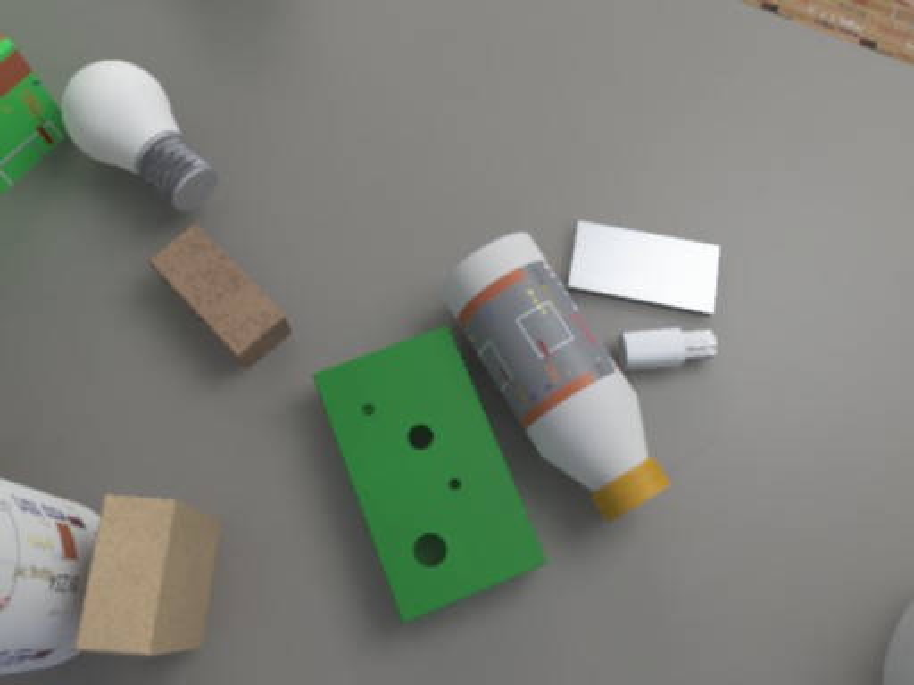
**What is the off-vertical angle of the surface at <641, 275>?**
About 90 deg.

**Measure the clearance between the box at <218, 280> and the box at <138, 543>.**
About 6.6 centimetres.

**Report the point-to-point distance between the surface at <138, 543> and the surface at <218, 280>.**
About 12.4 centimetres.

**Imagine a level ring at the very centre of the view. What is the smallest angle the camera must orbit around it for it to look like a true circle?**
About 18 deg.

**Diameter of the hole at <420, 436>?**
About 1.1 centimetres.

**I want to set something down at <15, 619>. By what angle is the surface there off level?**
About 90 deg.

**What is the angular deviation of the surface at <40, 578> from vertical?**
About 0 deg.

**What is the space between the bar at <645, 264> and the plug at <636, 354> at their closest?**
About 1.1 centimetres.

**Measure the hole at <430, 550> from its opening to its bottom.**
About 1.5 centimetres.

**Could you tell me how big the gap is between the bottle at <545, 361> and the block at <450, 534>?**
About 0.5 centimetres.

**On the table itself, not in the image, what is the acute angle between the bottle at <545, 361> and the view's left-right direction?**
About 59 deg.

